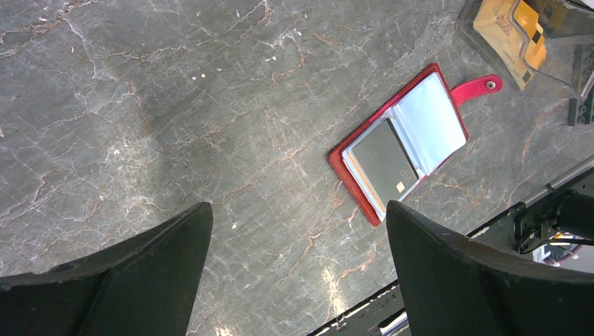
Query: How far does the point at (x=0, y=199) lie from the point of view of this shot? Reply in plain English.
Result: I'd estimate 20.6 cm.
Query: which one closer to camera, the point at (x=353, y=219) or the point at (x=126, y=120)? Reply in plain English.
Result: The point at (x=126, y=120).
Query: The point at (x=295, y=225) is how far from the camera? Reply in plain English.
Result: It's about 30.0 cm away.
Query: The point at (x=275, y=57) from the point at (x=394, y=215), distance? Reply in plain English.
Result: About 17.9 cm.
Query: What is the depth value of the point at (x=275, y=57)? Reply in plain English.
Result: The depth is 25.7 cm.
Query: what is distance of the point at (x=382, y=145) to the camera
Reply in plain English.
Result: It's 30.8 cm away.
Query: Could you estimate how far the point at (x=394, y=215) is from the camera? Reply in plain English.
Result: About 13.6 cm from the camera.
